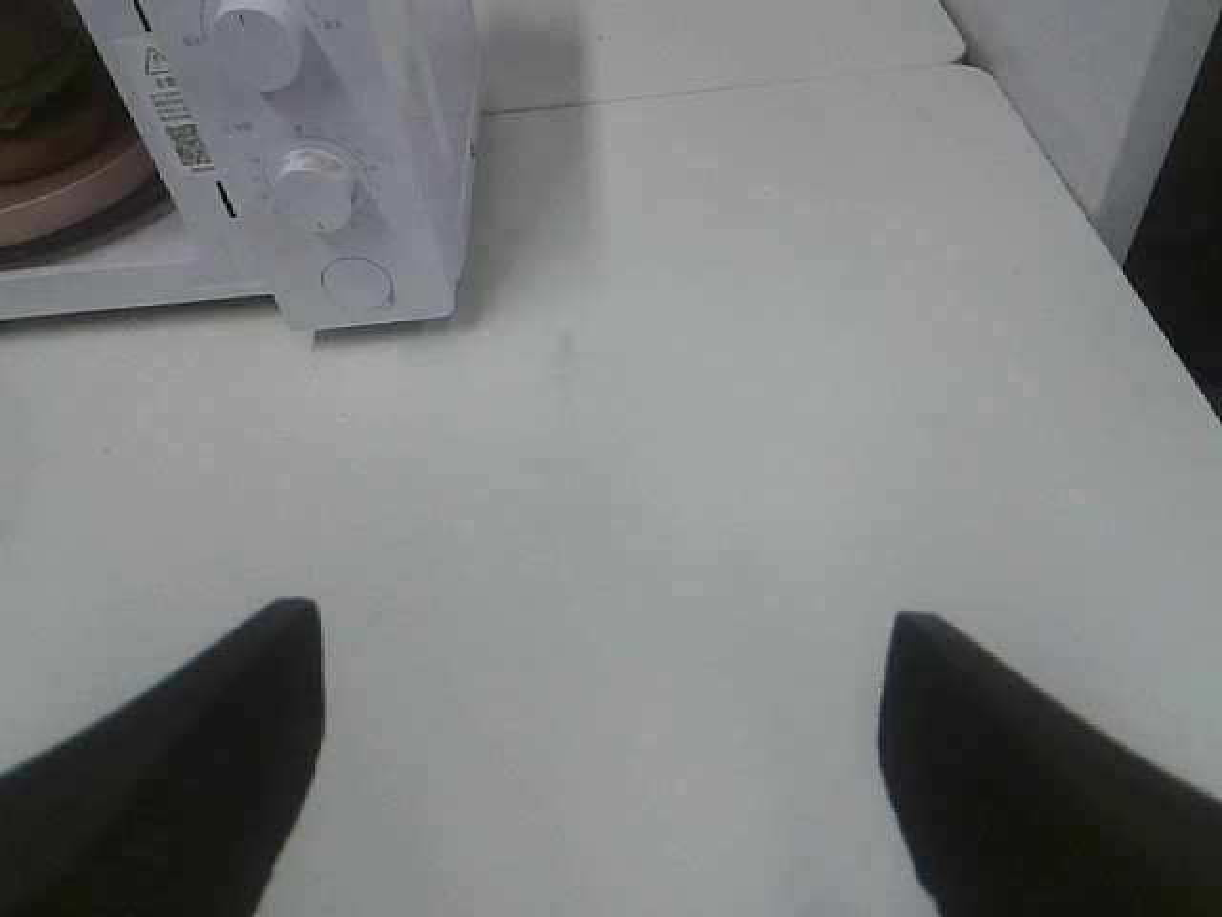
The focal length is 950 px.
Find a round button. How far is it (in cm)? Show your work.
Pixel: (358, 285)
Opposite edges: (323, 284), (392, 284)
Apparent size = 392 - 323 = 69 px
Actual size ~ 3.5 cm
Distance = focal length * actual size / apparent size = 950 * 3.5 / 69 = 48.2 cm
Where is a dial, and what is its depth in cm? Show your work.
Pixel: (316, 186)
Opposite edges: (303, 227), (328, 151)
Apparent size = sqrt((328 - 303)**2 + (227 - 151)**2) = 80 px
Actual size ~ 3.8 cm
Distance = focal length * actual size / apparent size = 950 * 3.8 / 80 = 45.1 cm
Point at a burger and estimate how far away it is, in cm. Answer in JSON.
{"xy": [58, 96], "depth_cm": 56.7}
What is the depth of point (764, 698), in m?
0.38
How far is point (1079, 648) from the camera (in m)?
0.38
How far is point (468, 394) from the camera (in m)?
0.51
